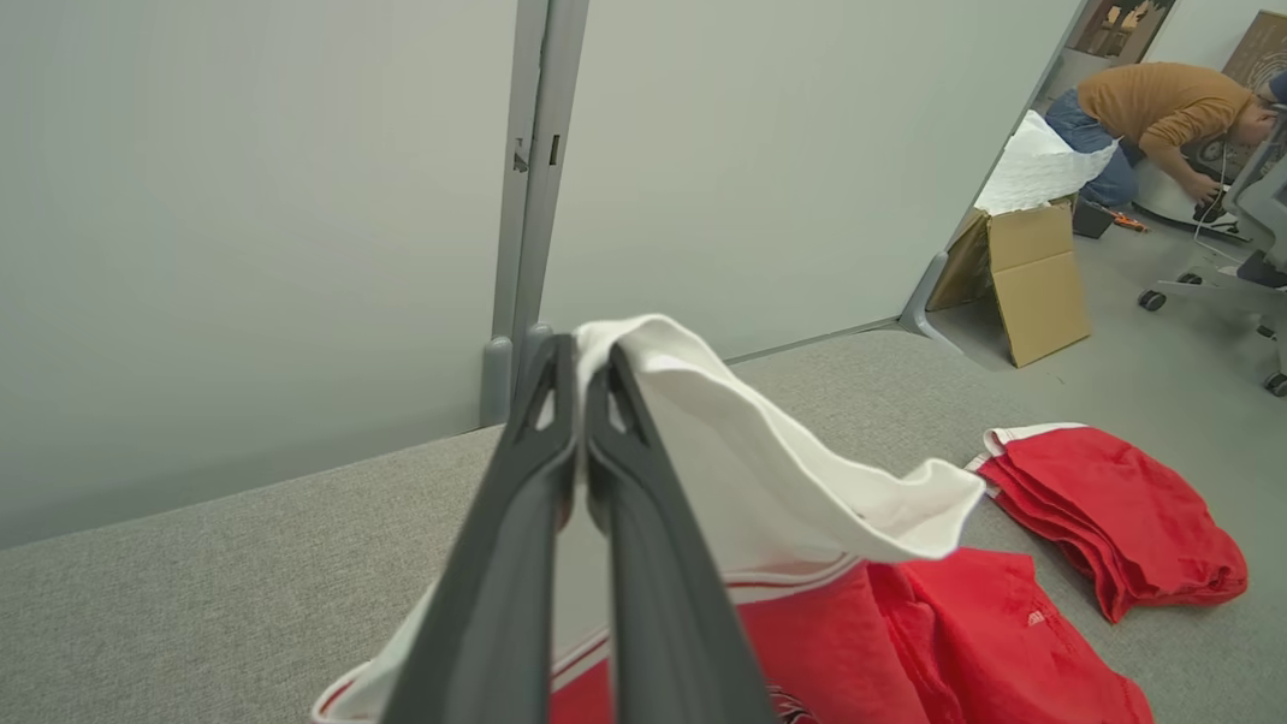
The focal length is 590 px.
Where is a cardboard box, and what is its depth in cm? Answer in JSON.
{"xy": [1009, 251], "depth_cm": 107.9}
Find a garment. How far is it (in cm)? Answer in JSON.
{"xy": [1174, 105], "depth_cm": 157.6}
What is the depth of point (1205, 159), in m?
1.626
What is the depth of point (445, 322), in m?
0.592
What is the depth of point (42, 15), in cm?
31.7
